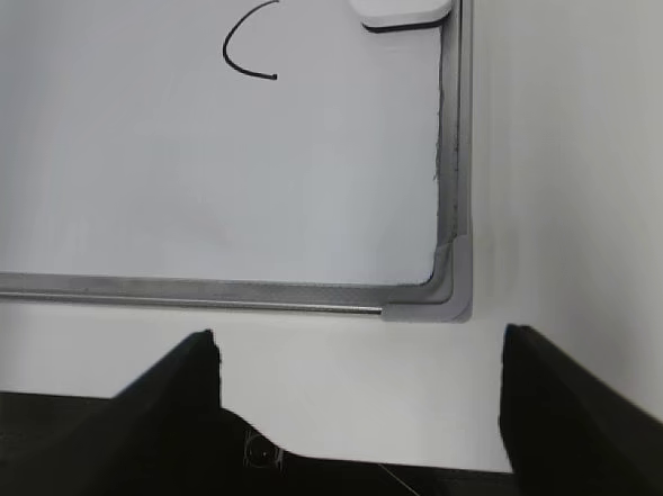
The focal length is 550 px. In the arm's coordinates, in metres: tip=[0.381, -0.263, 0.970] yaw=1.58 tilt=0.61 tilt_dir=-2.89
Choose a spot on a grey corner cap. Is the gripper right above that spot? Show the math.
Grey corner cap: at (454, 308)
Going straight down, the gripper lands at: (408, 349)
Gap right in the picture ≈ 0.026 m
Gap up in the picture ≈ 0.022 m
Picture right, in the arm's axes = (cos(yaw), sin(yaw)) = (cos(1.58), sin(1.58)) = (-0.009, 1.000)
Picture up, in the arm's axes = (-sin(yaw), cos(yaw)) = (-1.000, -0.009)
Move = gap right × picture right + gap up × picture up = 0.026 × (-0.009, 1.000) + 0.022 × (-1.000, -0.009) = (-0.022, 0.026) m
New position = tip + move = (0.381, -0.263) + (-0.022, 0.026) = (0.359, -0.237) m
Distance to move = √((-0.022)² + 0.026²) = 0.034 m
Lined up (within 0.02 m)? 0.034 ≥ 0.02, so no
